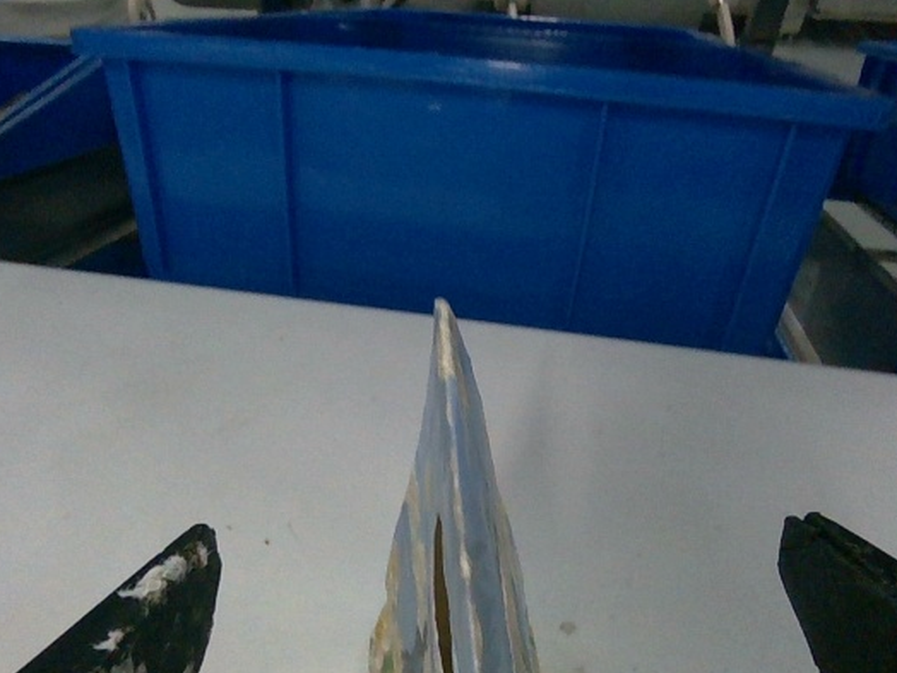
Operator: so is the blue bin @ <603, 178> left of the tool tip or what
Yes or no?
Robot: no
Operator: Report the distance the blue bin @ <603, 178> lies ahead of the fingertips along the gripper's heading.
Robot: Approximately 33.1 centimetres.
